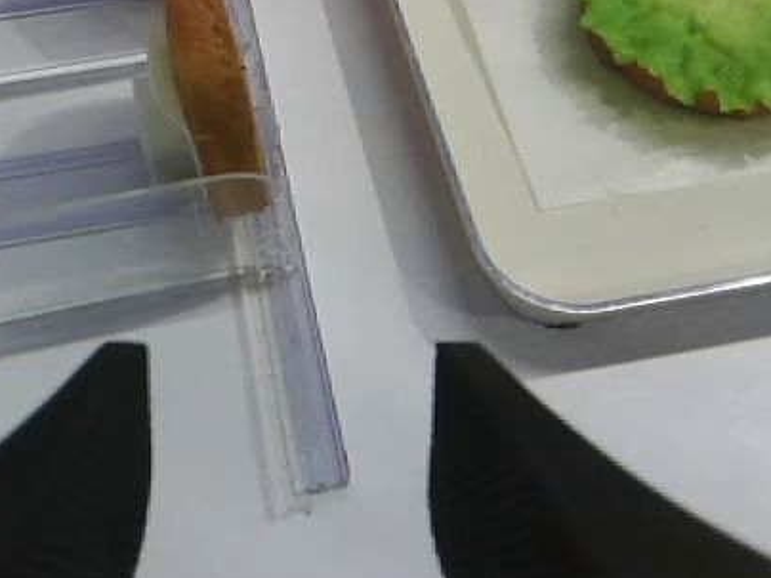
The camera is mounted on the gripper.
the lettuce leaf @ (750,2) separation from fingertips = 0.304 metres.
